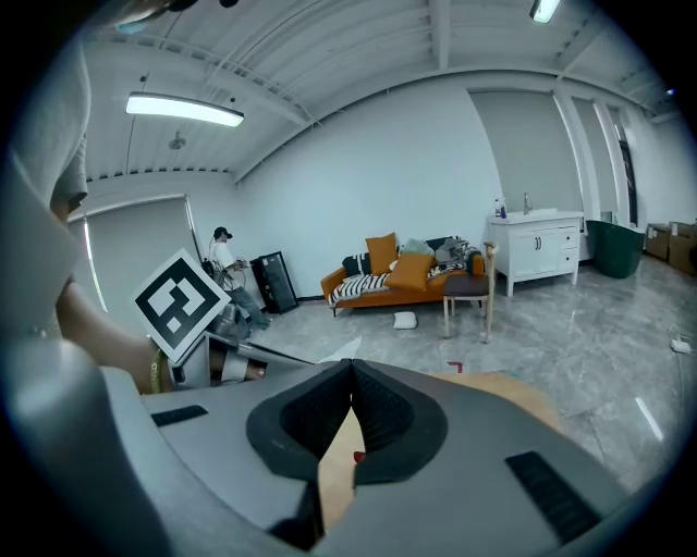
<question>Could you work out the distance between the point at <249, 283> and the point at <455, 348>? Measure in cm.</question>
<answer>It comes to 321.8 cm.</answer>
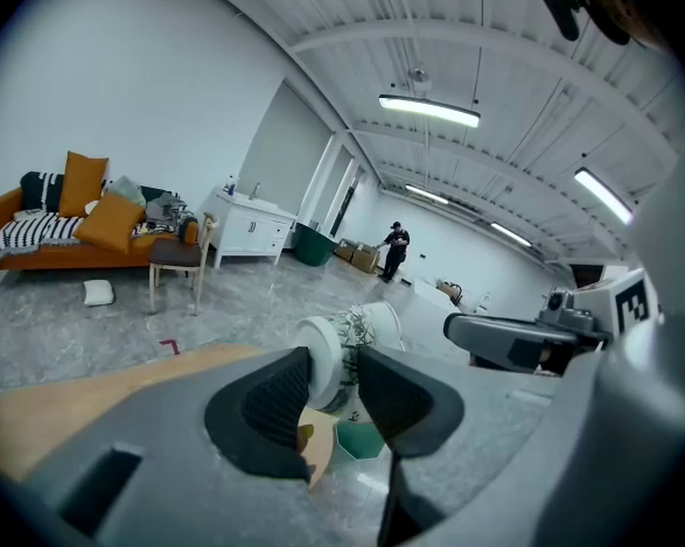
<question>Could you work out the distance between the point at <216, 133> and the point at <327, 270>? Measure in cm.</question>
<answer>It comes to 278.0 cm.</answer>
